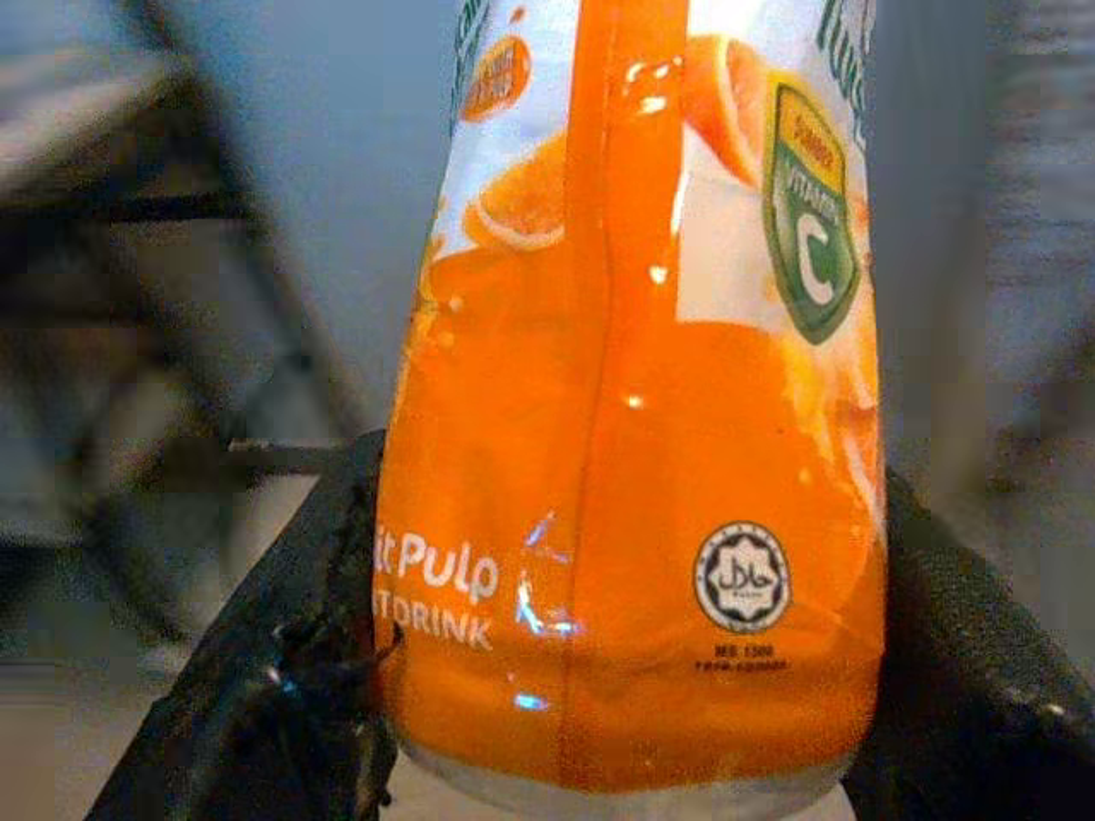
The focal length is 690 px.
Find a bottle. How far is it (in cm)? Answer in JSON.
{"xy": [633, 534], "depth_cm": 5.7}
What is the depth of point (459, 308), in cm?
6.4
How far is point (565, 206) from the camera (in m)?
0.062
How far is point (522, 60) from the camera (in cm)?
6.7
